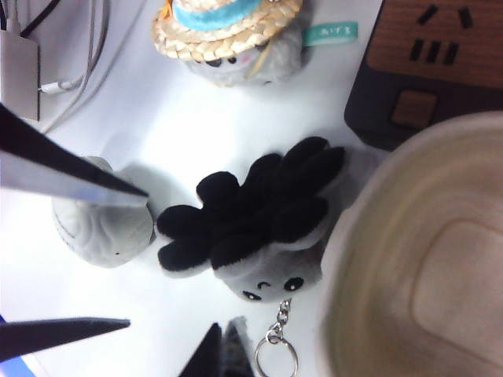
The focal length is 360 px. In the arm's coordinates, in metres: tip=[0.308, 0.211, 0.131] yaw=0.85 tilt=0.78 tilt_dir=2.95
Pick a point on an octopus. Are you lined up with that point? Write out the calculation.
Octopus: at (259, 213)
Spot straight below the gripper: (303, 289)
Offset right in the image ≈ -0.015 m
Offset up in the image ≈ 0.032 m
Image right, in the arm's axes = (cos(yaw), sin(yaw)) = (cos(0.85), sin(0.85)) = (0.660, 0.751)
Image up, in the arm's axes = (-sin(yaw), cos(yaw)) = (-0.751, 0.660)
Move = offset right × image right + offset up × image up = -0.015 × (0.660, 0.751) + 0.032 × (-0.751, 0.660) = (-0.034, 0.010) m
Goal = tip + move = (0.308, 0.211) + (-0.034, 0.010) = (0.274, 0.221) m
Distance to move = √((-0.034)² + 0.010²) = 0.035 m
Lined up (within 0.02 m)? 0.035 ≥ 0.02, so no
